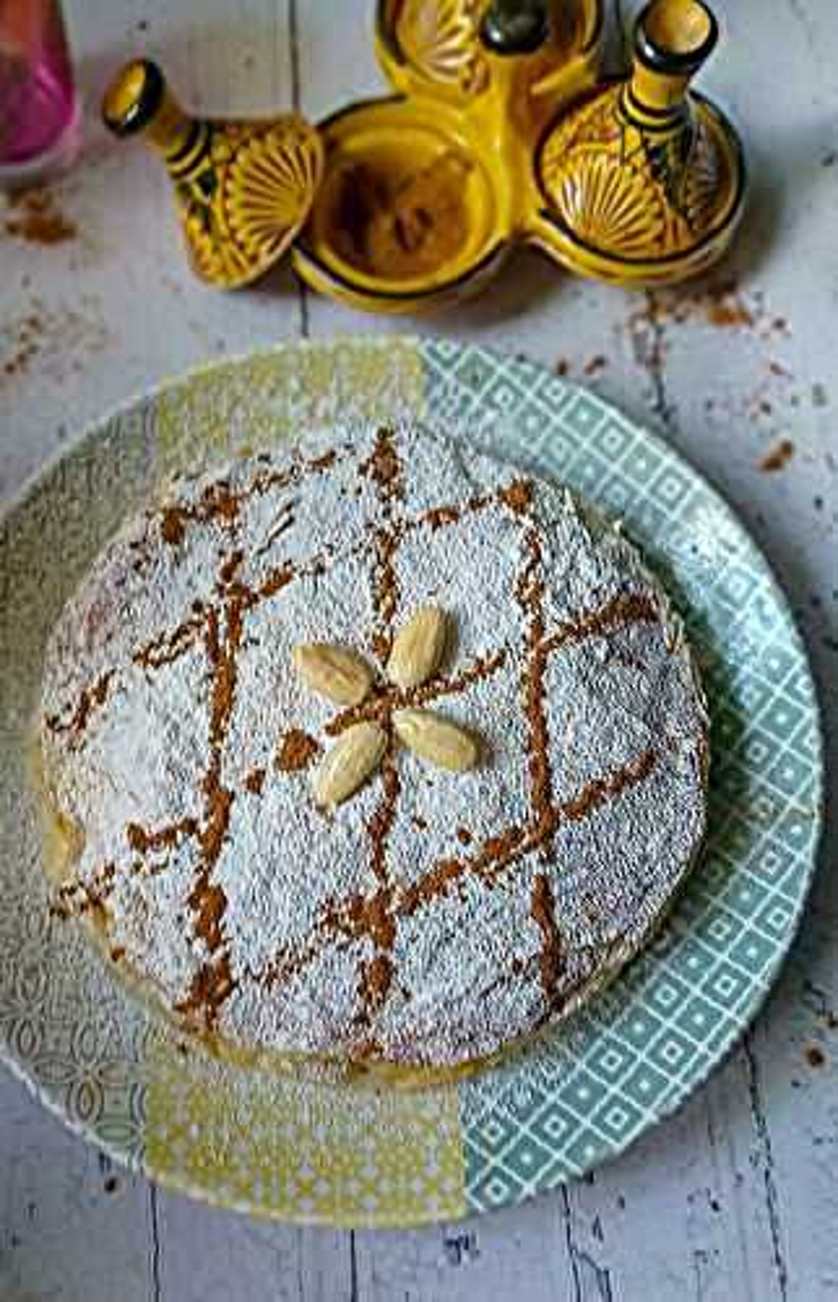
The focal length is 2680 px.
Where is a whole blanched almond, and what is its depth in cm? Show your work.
Position in the image: (435, 740)
Opposite edges: (394, 717), (474, 761)
Apparent size = √((474 - 394)² + (761 - 717)²) = 91 px
True size ≈ 2.5 cm
Depth = focal length · true size / apparent size = 2680 · 2.5 / 91 = 73.6 cm
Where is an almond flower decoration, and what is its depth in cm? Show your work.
Position in the image: (394, 712)
Opposite edges: (339, 803), (425, 608)
Apparent size = √((425 - 339)² + (803 - 608)²) = 213 px
True size ≈ 5.9 cm
Depth = focal length · true size / apparent size = 2680 · 5.9 / 213 = 74.2 cm
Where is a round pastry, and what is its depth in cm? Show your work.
Position in the image: (370, 753)
Opposite edges: (42, 712), (703, 795)
Apparent size = √((703 - 42)² + (795 - 712)²) = 666 px
True size ≈ 18.4 cm
Depth = focal length · true size / apparent size = 2680 · 18.4 / 666 = 74.0 cm
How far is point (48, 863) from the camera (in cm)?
76.5
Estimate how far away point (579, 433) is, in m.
0.811
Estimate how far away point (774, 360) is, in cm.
85.0
